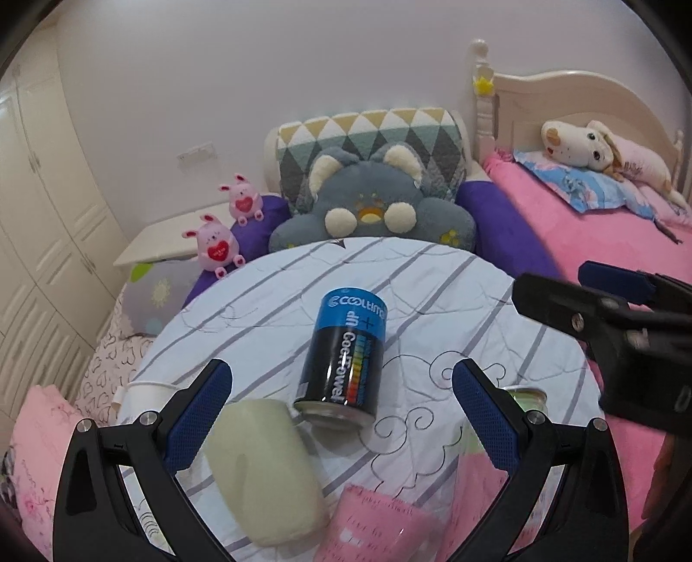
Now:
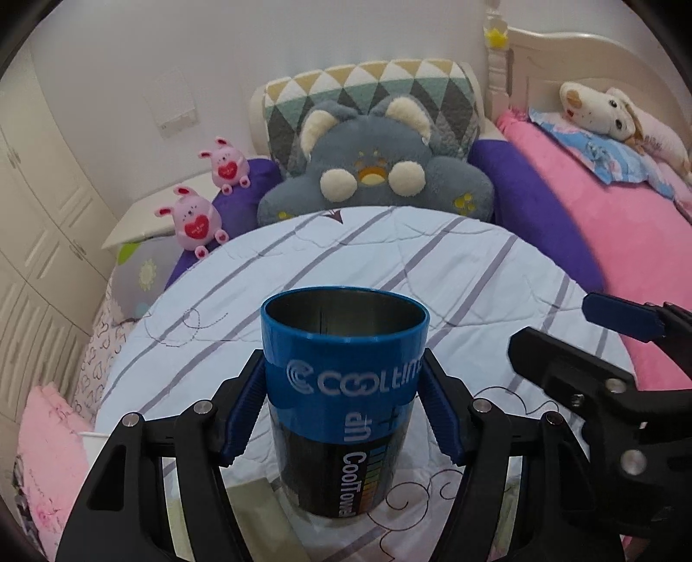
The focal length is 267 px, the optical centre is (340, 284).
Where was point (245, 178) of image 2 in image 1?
[259, 212]
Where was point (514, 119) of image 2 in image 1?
[500, 160]
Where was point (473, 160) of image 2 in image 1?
[459, 200]
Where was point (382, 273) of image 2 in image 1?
[373, 281]
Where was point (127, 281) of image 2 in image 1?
[140, 297]
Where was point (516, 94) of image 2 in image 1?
[501, 136]
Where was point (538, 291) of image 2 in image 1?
[489, 291]
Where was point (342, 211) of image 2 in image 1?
[345, 240]
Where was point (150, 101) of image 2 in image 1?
[171, 131]
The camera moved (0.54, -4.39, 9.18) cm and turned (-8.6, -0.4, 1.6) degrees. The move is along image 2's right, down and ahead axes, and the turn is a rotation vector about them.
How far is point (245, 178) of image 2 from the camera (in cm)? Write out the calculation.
Same point in image 1: (259, 212)
Lens distortion: too large to triangulate
Depth by eye ≈ 66.8 cm
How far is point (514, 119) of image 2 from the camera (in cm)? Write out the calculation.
Same point in image 1: (500, 160)
Lens distortion: too large to triangulate
Depth by eye ≈ 66.8 cm
